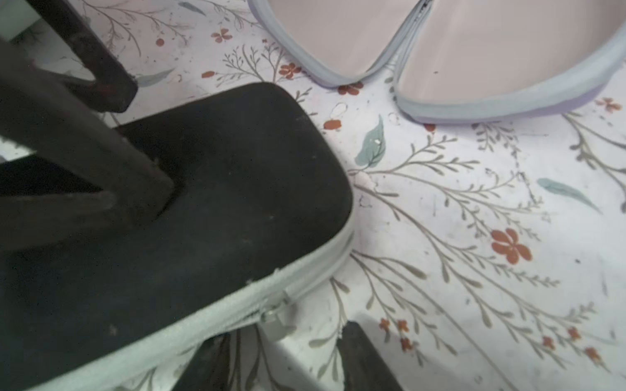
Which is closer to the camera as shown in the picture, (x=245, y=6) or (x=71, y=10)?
(x=71, y=10)

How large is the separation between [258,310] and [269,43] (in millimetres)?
155

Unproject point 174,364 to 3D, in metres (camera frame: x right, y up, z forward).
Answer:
(-0.050, -0.056, 0.097)

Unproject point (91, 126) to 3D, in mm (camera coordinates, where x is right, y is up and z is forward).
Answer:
(-47, 14, 54)

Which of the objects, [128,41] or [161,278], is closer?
[161,278]

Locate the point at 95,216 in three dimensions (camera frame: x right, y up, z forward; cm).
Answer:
(-5.7, -0.5, 6.7)

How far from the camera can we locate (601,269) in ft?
0.39

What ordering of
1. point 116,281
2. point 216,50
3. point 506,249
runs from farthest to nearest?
point 216,50
point 506,249
point 116,281

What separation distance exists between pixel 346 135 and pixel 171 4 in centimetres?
17.2

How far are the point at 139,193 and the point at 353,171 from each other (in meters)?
0.09

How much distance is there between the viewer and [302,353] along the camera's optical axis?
0.10 meters

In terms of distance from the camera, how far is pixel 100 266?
0.236ft

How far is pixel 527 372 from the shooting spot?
0.340 ft

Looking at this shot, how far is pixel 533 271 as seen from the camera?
0.389 ft

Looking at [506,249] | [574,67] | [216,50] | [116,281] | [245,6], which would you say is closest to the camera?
[116,281]

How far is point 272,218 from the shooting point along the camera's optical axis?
0.09 metres

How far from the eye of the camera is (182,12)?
19.0 centimetres

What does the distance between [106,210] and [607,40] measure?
16.0cm

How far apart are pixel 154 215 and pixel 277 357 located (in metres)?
0.06

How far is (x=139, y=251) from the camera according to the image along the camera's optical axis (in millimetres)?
75

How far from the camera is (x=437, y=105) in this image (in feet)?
0.41

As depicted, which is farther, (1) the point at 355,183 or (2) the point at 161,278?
(1) the point at 355,183

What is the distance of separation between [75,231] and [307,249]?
0.06 metres
